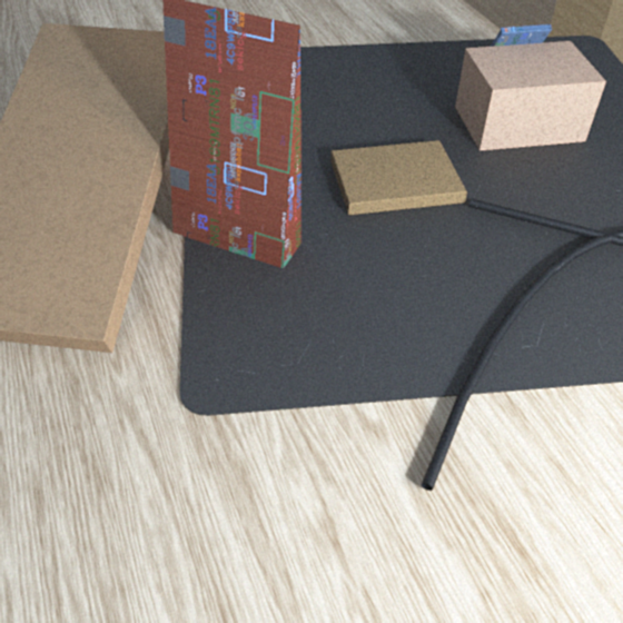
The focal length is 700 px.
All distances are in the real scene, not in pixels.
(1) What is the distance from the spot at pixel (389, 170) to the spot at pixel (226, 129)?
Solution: 154 mm
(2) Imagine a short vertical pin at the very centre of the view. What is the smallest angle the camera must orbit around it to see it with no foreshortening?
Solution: 47°
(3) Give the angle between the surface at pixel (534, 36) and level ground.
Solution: 61°
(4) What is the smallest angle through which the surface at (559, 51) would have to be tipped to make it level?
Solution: 0°
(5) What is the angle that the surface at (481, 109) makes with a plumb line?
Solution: 0°
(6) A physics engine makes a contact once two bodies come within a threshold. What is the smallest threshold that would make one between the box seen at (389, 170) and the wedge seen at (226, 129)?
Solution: 47 mm
